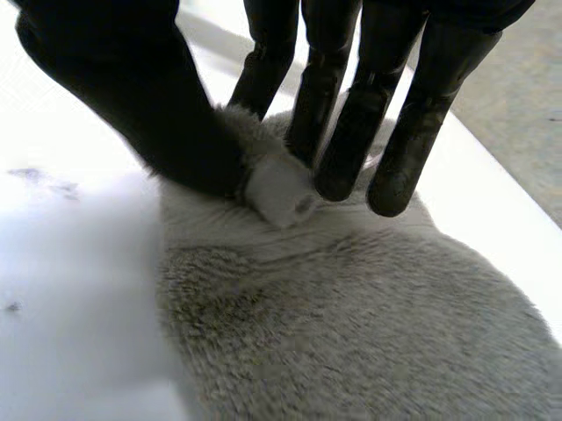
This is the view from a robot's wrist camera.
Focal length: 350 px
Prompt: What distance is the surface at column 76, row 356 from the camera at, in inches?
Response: approx. 4.2 inches

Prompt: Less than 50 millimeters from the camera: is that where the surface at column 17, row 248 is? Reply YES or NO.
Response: NO

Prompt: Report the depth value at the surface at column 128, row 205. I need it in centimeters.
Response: approx. 14.9 centimeters

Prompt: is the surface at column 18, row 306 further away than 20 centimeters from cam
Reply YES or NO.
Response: NO

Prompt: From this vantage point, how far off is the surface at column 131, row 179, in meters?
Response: approx. 0.159 meters

